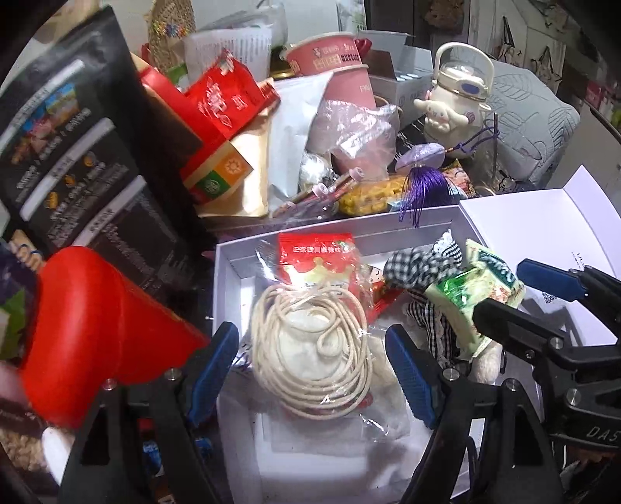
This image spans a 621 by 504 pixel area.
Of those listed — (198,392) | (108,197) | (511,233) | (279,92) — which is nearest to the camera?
(198,392)

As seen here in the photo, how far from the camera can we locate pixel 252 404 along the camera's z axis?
0.542 feet

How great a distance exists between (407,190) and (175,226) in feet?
0.638

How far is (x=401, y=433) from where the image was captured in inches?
5.58

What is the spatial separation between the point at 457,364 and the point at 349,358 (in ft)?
0.287

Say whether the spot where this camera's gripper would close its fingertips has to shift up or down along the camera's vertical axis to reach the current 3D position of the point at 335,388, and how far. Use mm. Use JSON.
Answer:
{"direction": "down", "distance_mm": 32}

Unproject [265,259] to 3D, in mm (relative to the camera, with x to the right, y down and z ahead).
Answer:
(-34, -2, 183)

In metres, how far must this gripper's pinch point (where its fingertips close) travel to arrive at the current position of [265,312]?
0.027

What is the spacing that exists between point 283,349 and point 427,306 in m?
0.101

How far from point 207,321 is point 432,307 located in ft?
0.640

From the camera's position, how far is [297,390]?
0.111 metres

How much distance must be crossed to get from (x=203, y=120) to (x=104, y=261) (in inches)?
4.32

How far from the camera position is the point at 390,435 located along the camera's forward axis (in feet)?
0.466

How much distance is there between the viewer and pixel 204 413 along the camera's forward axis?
0.067 meters

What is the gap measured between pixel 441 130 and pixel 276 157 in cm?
25.0

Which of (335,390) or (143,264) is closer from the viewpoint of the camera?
(335,390)

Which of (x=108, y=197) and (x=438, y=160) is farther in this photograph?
(x=438, y=160)

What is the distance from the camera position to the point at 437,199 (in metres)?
0.189

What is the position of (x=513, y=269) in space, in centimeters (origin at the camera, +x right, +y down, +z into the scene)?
(16.8, 0.6, 14.2)

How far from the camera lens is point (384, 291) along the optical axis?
175 mm

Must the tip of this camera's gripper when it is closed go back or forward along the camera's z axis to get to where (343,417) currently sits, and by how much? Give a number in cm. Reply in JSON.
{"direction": "forward", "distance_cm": 2.5}

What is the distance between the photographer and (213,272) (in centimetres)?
22.9

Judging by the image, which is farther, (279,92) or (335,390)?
(279,92)

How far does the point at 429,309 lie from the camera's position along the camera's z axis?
0.488ft

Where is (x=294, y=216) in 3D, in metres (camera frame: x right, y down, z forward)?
(-0.012, -0.038, 0.197)

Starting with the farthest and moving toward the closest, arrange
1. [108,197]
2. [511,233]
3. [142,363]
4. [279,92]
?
[279,92] → [511,233] → [108,197] → [142,363]

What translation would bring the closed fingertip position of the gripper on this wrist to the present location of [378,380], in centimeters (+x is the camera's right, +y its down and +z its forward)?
(4.9, 4.9, 1.7)
